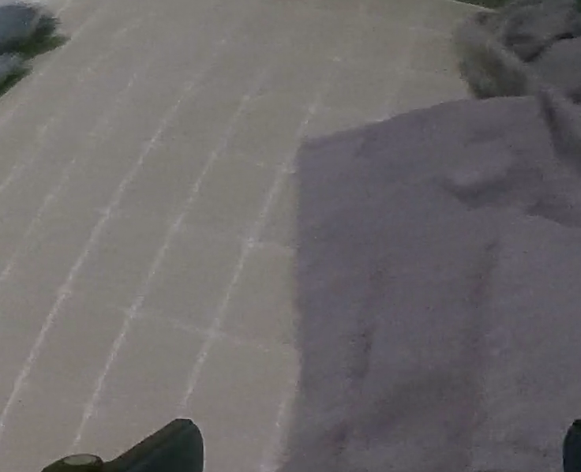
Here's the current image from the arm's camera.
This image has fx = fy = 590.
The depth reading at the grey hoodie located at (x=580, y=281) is 21.8 centimetres.
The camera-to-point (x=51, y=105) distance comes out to 33.9 centimetres.
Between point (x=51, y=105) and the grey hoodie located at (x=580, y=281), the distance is 31.0 centimetres.
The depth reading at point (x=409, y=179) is 26.0 centimetres.
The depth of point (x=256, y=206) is 27.7 centimetres.
